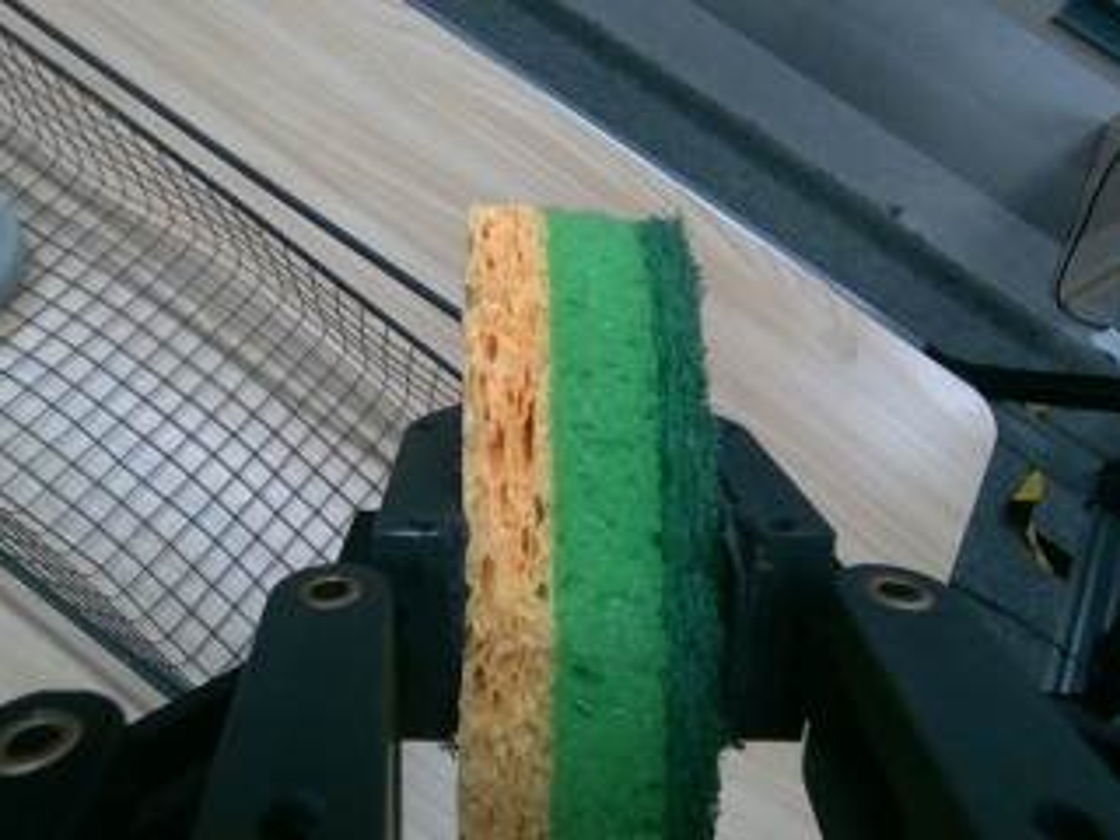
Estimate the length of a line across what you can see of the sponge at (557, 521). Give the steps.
Physical size ≈ 2.5 cm
Edges: (470, 521), (715, 521)
Apparent size = 715 - 470 = 245 px
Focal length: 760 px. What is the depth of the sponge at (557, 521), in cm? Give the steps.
Distance from the camera = focal length * physical size / apparent size = 760 * 2.5 / 245 = 7.8 cm
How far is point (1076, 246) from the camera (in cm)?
135.6
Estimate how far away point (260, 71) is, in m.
0.414
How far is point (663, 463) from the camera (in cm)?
7.7
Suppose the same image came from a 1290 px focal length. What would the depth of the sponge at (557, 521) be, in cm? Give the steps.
Distance from the camera = focal length * physical size / apparent size = 1290 * 2.5 / 245 = 13.2 cm
